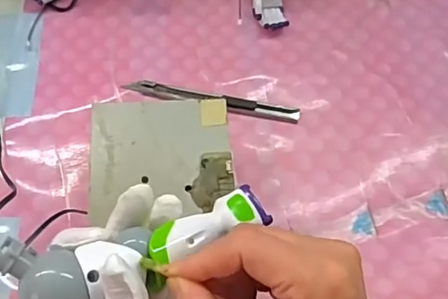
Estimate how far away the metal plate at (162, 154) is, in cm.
33.6
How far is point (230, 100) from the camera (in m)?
0.398
